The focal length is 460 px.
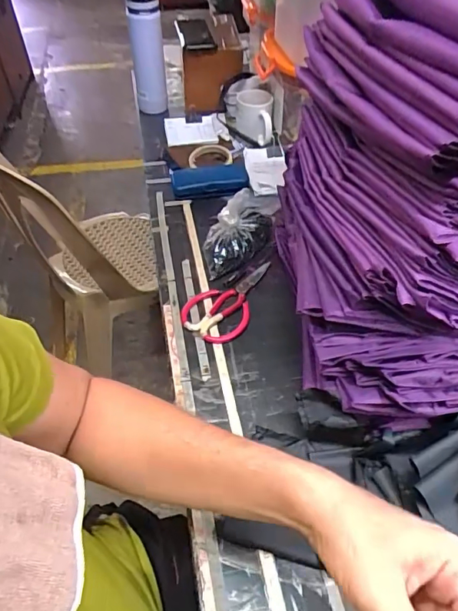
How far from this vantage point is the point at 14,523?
0.767 feet

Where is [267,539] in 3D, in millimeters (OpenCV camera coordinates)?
(40, 246, 482)

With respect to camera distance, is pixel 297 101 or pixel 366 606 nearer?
pixel 366 606

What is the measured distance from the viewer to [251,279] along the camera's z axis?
2.471 feet

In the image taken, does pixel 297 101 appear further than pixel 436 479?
Yes

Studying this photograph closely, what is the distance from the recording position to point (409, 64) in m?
0.482

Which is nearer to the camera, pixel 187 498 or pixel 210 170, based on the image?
pixel 187 498

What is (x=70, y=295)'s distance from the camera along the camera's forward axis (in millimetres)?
1189

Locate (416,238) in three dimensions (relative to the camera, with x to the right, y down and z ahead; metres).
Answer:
(0.193, -0.069, 0.470)

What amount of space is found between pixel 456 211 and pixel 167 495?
384mm

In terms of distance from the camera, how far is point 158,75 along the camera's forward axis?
1.099 metres

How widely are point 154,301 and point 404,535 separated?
967mm

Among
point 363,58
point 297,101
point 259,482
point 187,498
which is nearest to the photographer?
point 259,482

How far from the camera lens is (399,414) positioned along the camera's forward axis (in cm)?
51.9

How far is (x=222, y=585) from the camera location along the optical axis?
18.10 inches

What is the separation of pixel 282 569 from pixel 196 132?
0.964 m

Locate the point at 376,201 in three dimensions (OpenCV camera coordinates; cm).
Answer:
(17.8, -12.6, 55.1)

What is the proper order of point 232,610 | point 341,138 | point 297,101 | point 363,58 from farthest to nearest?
point 297,101 → point 341,138 → point 363,58 → point 232,610

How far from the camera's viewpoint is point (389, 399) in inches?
19.91

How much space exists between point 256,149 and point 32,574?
947 mm

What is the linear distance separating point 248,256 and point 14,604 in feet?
2.020

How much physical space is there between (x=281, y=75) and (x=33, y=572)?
95.9cm

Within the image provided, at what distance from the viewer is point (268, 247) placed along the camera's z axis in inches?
30.99
